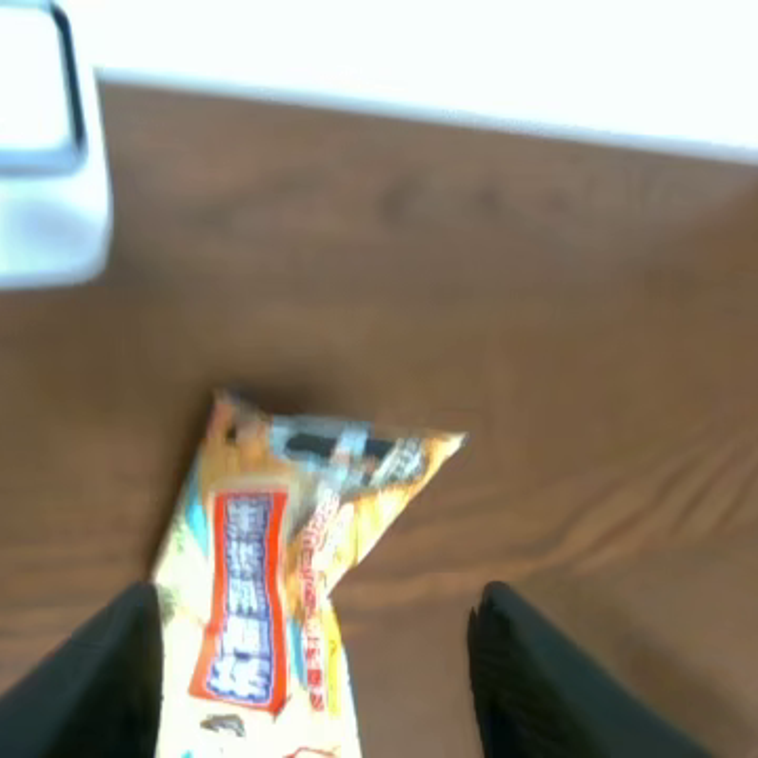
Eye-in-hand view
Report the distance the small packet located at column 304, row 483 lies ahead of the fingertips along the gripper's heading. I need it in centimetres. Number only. 16.7
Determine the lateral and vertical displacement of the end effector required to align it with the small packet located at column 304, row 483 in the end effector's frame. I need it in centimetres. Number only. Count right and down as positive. -0.3, 9.2
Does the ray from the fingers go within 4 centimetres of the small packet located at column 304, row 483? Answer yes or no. no
